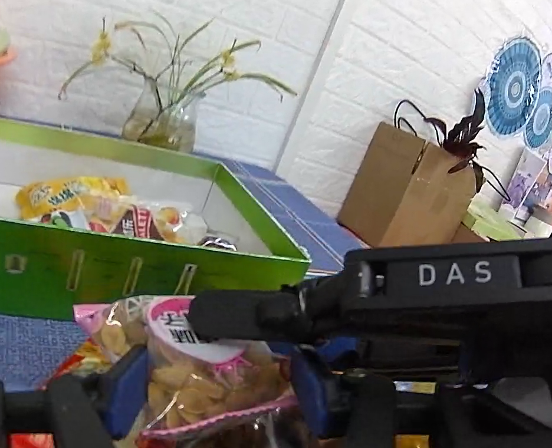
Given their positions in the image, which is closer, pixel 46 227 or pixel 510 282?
pixel 510 282

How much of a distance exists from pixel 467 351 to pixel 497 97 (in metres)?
1.18

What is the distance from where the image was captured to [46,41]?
1.857 ft

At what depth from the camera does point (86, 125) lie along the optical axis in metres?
0.66

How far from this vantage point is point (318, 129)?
879 mm

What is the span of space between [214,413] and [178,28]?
66.3cm

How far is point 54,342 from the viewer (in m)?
0.23

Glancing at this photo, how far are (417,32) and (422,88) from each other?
13.5 centimetres

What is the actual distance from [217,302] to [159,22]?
630 mm

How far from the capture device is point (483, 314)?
0.356 ft

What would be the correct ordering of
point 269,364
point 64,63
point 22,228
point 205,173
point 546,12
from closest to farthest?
point 269,364, point 22,228, point 205,173, point 64,63, point 546,12

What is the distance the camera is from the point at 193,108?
2.012 ft

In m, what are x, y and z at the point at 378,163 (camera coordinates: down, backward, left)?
(-0.132, -0.933, -0.223)

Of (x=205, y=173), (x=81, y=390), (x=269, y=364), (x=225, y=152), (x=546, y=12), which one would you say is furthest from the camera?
(x=546, y=12)

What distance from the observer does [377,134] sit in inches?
37.07

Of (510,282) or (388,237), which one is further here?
(388,237)

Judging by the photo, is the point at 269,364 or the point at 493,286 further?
the point at 269,364

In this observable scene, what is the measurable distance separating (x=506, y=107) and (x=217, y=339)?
1272mm

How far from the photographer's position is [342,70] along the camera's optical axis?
838 millimetres

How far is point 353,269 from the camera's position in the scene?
0.12 m

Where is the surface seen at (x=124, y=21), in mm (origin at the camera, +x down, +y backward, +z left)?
(-322, -610, 230)

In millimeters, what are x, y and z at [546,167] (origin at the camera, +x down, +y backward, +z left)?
(-220, -1395, -1003)

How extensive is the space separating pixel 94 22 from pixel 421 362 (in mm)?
654
